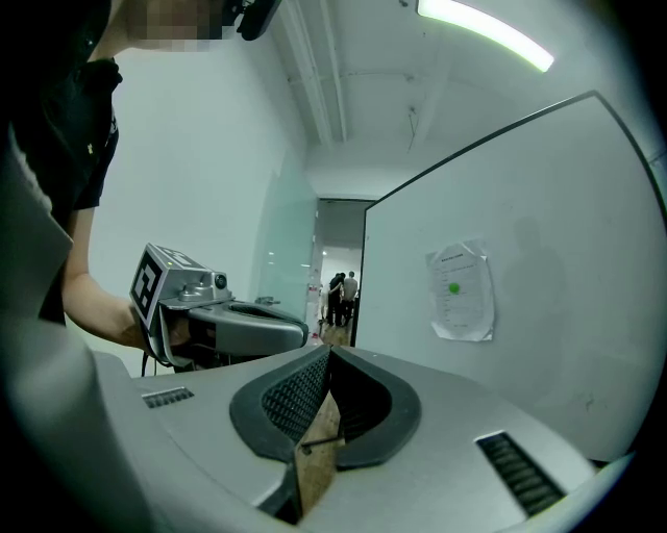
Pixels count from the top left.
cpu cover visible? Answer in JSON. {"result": false}
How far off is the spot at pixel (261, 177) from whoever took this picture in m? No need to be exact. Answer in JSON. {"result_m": 1.2}
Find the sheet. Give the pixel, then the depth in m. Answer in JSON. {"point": [461, 292], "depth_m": 0.4}
